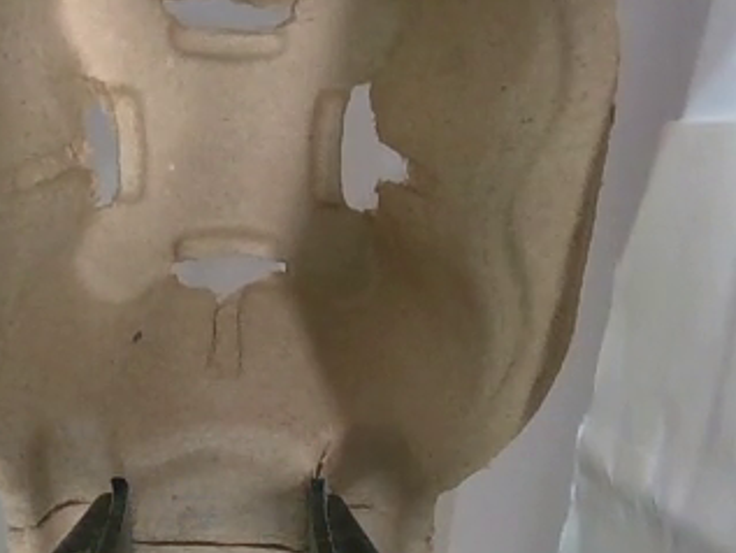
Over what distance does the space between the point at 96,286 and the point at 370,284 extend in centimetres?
5.0

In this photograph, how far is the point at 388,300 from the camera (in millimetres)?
168

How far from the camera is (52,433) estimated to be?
0.502ft

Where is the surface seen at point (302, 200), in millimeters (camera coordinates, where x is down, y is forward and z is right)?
(-13, 168, -12)

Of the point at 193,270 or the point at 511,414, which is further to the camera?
the point at 193,270

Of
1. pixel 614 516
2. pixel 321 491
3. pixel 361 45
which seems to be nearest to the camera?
pixel 321 491

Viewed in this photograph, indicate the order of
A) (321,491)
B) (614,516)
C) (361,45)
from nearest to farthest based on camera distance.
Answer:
1. (321,491)
2. (361,45)
3. (614,516)

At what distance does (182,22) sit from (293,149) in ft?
0.094

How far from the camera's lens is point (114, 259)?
6.51 inches

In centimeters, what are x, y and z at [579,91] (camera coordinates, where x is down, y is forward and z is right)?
(-2.4, 13.0, 2.8)

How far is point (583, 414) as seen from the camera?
0.838ft

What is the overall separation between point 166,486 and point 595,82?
0.306 feet

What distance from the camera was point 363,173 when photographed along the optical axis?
16.9cm

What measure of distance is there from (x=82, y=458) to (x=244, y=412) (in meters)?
0.030

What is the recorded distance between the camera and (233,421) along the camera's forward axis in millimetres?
156

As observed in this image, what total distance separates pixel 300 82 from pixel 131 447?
70 millimetres

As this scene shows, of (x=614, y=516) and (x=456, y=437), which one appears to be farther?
(x=614, y=516)

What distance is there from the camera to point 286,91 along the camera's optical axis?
16.2cm

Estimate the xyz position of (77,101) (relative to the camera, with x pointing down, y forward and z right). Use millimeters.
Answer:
(-30, 155, -49)

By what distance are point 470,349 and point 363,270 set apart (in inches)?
1.13

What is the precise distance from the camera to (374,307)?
0.169m

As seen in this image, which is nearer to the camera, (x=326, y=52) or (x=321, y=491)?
(x=321, y=491)

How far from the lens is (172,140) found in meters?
0.161
